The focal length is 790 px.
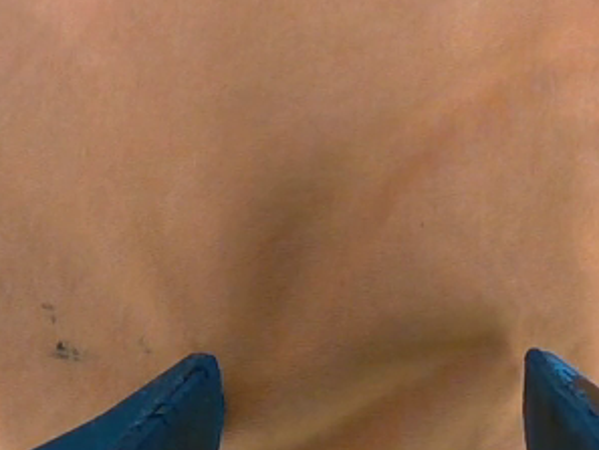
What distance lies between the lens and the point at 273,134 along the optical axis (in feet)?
0.49

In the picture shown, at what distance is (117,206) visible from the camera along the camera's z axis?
5.81 inches

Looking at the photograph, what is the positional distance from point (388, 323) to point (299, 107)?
0.145 feet

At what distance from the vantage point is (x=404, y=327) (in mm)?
151

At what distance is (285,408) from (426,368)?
0.03 meters

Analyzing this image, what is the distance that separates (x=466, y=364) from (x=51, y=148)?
8.8 centimetres

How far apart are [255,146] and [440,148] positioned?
3.5 cm

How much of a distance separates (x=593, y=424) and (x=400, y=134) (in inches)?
2.71

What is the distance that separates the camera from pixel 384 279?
5.92 inches

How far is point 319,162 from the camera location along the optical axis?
150mm

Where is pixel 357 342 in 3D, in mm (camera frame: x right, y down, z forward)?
(11, 23, 150)

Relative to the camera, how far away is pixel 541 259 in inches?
5.98

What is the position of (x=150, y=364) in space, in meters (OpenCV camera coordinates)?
(-0.028, 0.026, 0.148)

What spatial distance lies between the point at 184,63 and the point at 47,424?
7.1cm

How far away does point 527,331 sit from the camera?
0.15 m

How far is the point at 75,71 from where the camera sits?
0.15 m

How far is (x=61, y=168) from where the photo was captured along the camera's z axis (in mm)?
147

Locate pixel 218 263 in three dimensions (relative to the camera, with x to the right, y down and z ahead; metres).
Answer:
(-0.015, 0.007, 0.149)
